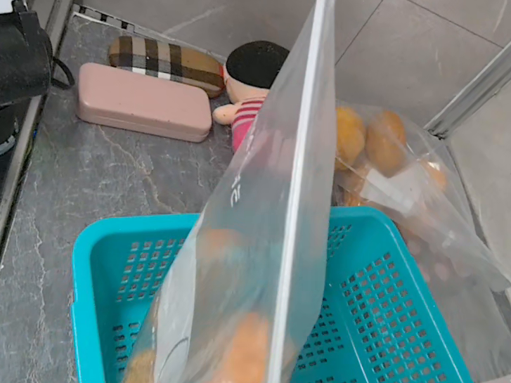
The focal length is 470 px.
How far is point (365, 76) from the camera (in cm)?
87.7
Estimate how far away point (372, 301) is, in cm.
53.7
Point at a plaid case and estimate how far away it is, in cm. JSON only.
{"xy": [149, 57], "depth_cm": 61.2}
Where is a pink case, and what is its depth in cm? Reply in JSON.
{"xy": [121, 98], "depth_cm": 56.0}
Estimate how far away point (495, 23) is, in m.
0.81
